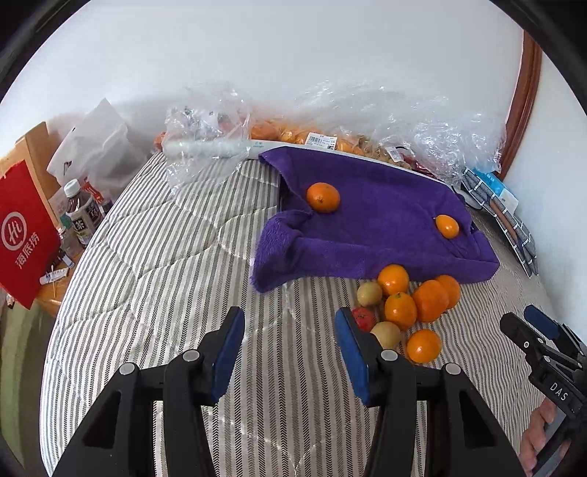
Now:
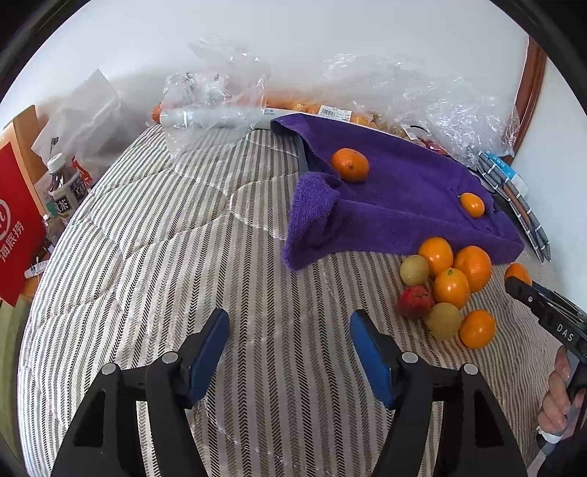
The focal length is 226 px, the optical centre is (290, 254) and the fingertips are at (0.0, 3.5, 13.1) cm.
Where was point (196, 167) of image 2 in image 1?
[193, 200]
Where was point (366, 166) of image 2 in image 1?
[337, 199]
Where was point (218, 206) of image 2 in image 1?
[209, 238]
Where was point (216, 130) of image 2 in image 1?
[211, 164]
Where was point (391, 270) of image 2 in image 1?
[346, 292]
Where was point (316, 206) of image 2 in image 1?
[276, 245]
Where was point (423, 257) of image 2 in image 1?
[378, 282]
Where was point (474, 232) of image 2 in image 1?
[443, 254]
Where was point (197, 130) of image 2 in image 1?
[194, 168]
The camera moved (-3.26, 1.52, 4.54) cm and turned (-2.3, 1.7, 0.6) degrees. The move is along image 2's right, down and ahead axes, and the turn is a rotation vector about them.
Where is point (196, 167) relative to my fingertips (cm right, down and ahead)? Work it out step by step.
Match in image 1: (193, 200)
Lens distortion: too large to triangulate
Depth ≈ 21.7 cm
Right of the camera ≈ -10.2 cm
Down from the camera ≈ -9.5 cm
Offset = (right, down, depth) − fingertips = (-10.2, -9.5, 21.7) − (0.0, 3.5, 13.1) = (-10.2, -13.0, 8.6) cm
Is that point where the fingertips would close? no
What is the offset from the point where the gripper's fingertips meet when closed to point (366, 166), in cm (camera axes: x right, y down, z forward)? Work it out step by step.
Match in image 1: (337, 199)
Lens distortion: too large to triangulate
Depth ≈ 21.5 cm
Right of the camera ≈ 8.1 cm
Down from the camera ≈ -9.2 cm
Offset = (right, down, depth) − fingertips = (8.1, -9.2, 21.5) − (0.0, 3.5, 13.1) = (8.1, -12.7, 8.4) cm
Is that point where the fingertips would close? no
